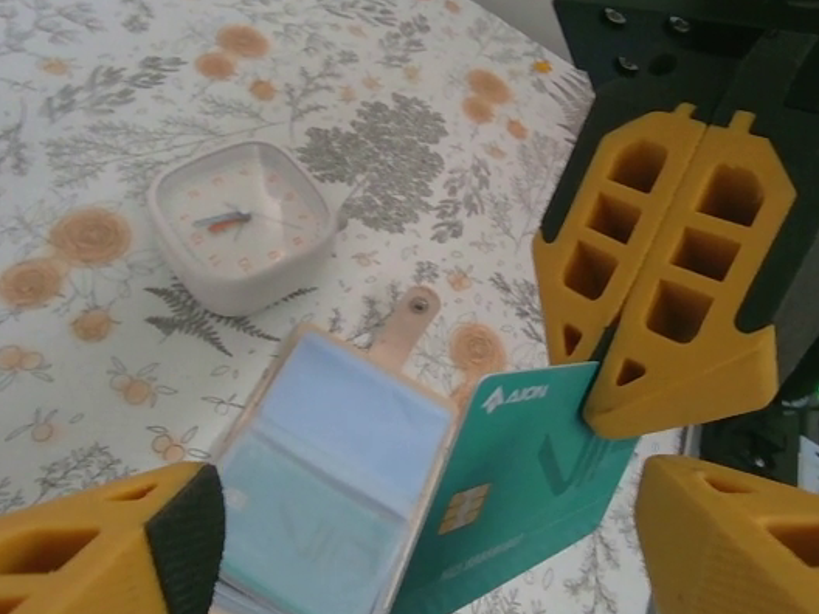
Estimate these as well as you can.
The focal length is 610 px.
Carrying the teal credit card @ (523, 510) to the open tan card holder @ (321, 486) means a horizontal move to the left in the frame.
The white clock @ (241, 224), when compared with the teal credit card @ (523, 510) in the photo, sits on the left.
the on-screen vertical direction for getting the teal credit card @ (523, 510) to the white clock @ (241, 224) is up
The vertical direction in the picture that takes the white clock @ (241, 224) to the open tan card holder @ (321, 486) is down.
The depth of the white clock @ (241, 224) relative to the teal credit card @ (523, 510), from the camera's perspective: farther.
